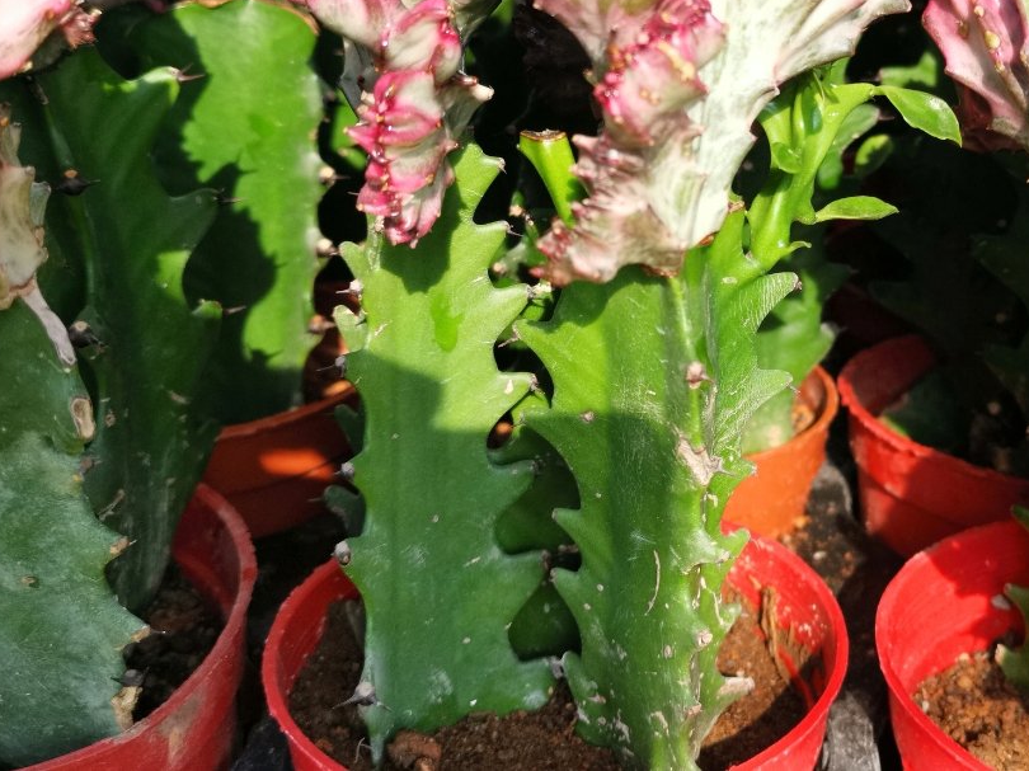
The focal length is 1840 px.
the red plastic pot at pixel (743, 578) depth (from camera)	15.5 inches
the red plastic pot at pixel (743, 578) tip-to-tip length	4.7 inches
